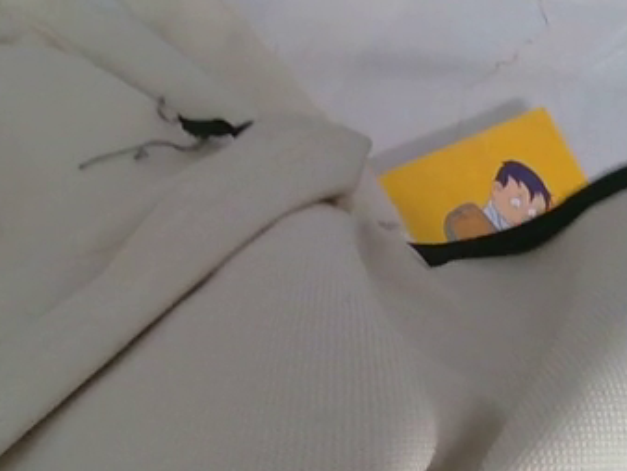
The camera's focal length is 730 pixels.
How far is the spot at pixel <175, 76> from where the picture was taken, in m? 0.344 metres.
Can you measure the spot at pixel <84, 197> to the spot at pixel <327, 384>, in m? 0.229 metres.
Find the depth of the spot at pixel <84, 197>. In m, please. 0.308 metres.
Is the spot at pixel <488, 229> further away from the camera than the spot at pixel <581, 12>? No.
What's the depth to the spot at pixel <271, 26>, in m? 0.410 metres.
